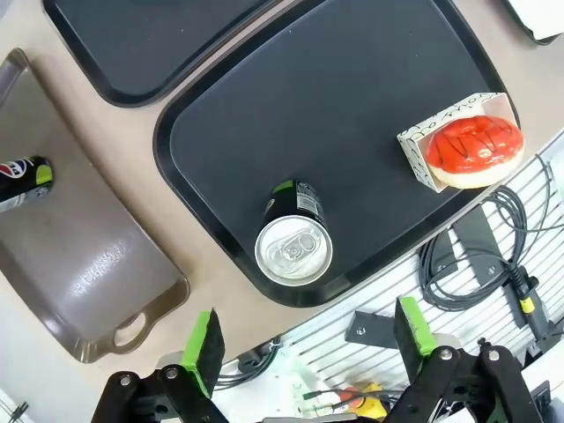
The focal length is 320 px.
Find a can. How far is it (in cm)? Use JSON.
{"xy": [293, 246], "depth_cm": 21.5}
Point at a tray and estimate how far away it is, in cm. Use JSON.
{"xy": [308, 103], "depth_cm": 28.8}
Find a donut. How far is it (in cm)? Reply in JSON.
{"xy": [477, 150], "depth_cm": 21.6}
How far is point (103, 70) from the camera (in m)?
0.274
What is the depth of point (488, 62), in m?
0.256
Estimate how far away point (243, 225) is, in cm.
33.2
